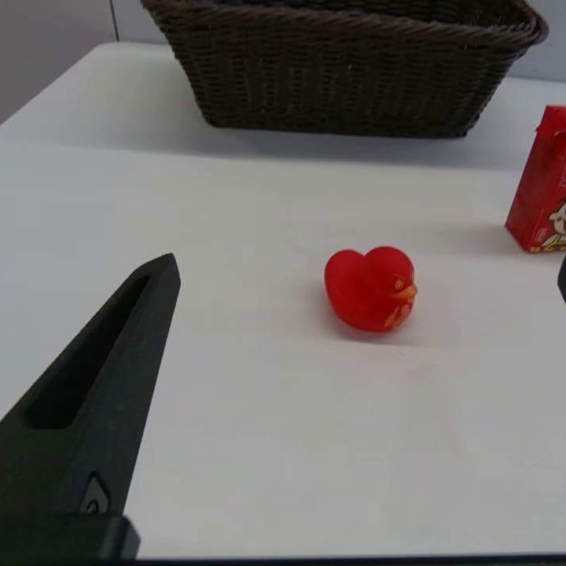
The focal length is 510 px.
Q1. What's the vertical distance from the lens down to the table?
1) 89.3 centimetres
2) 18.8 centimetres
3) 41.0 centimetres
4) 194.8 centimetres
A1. 2) 18.8 centimetres

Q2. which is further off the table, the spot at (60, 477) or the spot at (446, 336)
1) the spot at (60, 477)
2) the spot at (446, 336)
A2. 1) the spot at (60, 477)

